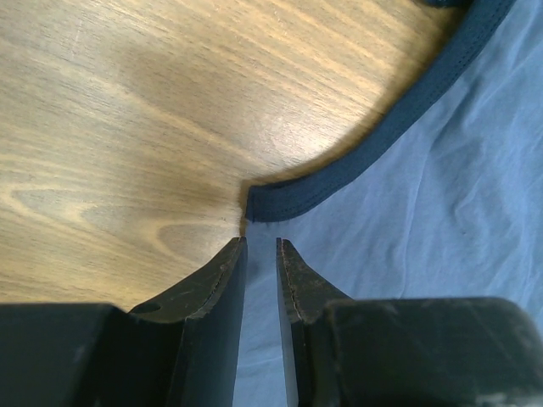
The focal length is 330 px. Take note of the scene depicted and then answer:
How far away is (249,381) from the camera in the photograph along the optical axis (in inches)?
8.61

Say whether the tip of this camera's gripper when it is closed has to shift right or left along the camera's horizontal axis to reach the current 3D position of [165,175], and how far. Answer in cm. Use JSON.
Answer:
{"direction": "left", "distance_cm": 4.6}

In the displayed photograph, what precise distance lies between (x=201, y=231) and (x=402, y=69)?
5.30 inches

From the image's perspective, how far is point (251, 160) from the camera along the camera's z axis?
0.167m

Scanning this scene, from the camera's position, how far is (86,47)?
0.133 metres

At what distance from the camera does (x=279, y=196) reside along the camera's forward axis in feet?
0.571

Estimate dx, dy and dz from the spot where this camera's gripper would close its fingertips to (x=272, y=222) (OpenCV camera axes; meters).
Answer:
(0.005, -0.008, 0.033)

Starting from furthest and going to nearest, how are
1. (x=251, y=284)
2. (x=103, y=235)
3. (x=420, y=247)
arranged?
(x=420, y=247), (x=251, y=284), (x=103, y=235)

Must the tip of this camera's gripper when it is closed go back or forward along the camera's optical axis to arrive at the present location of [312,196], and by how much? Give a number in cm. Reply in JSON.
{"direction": "forward", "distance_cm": 2.9}

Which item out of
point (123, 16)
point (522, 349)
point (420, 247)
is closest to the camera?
point (522, 349)

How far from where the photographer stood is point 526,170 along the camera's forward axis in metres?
0.220

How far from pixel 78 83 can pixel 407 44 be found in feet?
0.512

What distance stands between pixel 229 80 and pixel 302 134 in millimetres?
44

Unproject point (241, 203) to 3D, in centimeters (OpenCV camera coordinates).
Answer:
(-1.7, -0.2, 17.4)

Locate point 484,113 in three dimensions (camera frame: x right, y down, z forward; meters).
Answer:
(0.125, -0.056, 0.195)

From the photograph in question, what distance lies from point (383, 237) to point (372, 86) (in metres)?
0.091

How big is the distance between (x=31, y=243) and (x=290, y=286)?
0.133 metres

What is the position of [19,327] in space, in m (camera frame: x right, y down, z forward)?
(-0.025, 0.012, 0.033)

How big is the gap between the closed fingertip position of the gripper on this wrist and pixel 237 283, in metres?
0.041

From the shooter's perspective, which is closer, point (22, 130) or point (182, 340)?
point (182, 340)

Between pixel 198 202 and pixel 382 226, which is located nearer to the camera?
pixel 198 202

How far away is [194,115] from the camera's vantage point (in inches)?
6.02

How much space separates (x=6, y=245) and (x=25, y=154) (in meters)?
0.044

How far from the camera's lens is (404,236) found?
8.30 inches

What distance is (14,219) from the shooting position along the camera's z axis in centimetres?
14.7

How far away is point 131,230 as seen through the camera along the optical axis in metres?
0.163
